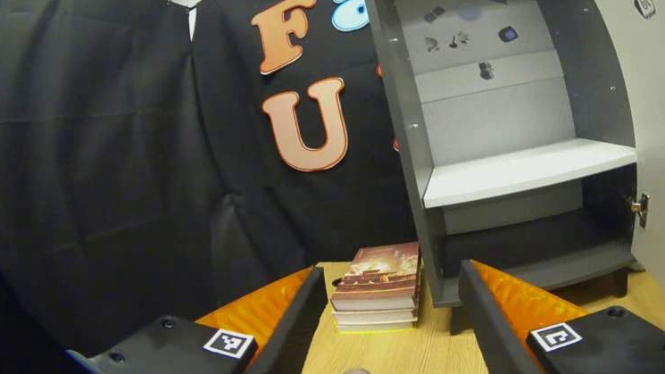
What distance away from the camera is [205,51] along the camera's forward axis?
3.215 feet

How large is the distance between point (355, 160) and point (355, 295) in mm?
483

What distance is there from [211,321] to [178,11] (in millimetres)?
1360

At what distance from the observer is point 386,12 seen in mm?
395

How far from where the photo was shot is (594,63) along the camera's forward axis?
0.292m

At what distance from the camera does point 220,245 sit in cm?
100.9

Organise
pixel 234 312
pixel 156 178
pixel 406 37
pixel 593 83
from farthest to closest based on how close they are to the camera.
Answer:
pixel 156 178 → pixel 406 37 → pixel 593 83 → pixel 234 312

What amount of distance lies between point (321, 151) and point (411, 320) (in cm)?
63.7

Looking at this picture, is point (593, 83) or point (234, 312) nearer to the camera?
point (234, 312)

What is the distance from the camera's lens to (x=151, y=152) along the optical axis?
2.715 feet

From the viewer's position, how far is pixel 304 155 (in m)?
0.959

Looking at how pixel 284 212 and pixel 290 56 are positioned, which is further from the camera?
pixel 284 212

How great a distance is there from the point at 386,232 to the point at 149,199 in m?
0.786

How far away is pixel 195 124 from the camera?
0.997 m

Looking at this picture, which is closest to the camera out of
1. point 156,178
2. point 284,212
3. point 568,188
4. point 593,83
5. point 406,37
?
point 593,83

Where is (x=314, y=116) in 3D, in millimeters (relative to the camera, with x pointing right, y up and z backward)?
(-62, 255, -897)

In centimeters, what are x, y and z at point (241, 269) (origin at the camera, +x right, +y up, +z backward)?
(-36.6, -37.5, -105.1)

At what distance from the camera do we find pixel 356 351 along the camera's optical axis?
506 mm

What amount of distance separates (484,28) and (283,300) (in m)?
0.714

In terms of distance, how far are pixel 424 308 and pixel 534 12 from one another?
0.853 meters

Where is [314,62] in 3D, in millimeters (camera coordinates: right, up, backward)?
(-72, 455, -849)

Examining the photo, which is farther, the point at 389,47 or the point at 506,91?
the point at 506,91

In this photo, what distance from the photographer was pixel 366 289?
1.838 feet
